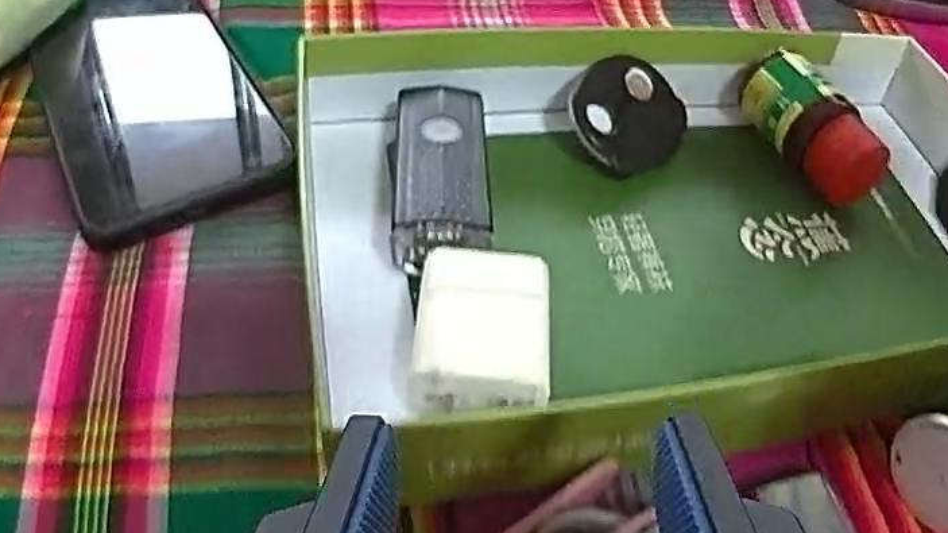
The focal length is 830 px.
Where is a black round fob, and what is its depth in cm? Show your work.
Position in the image: (627, 111)
Edge pixels: (589, 66), (661, 166)
Size in the image = sqrt((661 - 589)^2 + (166 - 66)^2) = 123 px
Physical size: about 4.0 cm
Distance from the camera = focal length * physical size / size in the image = 830 * 4.0 / 123 = 27.0 cm
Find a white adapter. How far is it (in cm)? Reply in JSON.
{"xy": [482, 329], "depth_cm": 19.3}
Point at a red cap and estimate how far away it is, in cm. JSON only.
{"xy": [848, 162], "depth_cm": 25.6}
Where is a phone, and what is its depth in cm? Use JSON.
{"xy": [157, 103], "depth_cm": 26.1}
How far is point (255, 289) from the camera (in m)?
0.221
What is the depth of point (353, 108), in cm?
27.1
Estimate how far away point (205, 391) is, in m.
0.195
